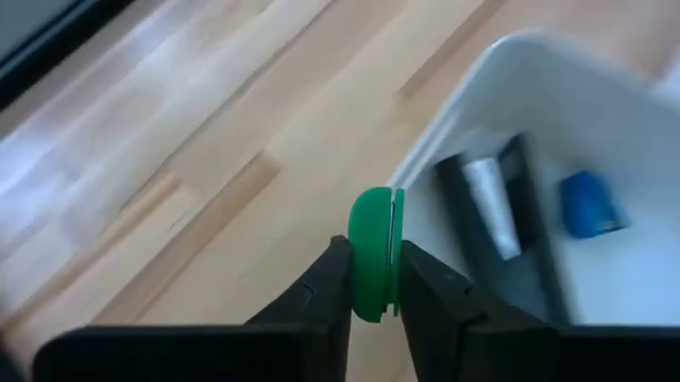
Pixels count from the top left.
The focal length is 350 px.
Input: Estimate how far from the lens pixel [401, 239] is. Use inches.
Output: 4 inches
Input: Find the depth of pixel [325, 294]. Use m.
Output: 0.07 meters
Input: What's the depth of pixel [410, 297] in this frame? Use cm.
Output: 8 centimeters
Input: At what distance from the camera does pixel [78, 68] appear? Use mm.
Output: 294 millimeters
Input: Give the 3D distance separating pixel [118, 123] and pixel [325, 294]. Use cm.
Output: 29 centimeters
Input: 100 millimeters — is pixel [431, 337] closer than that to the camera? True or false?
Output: true
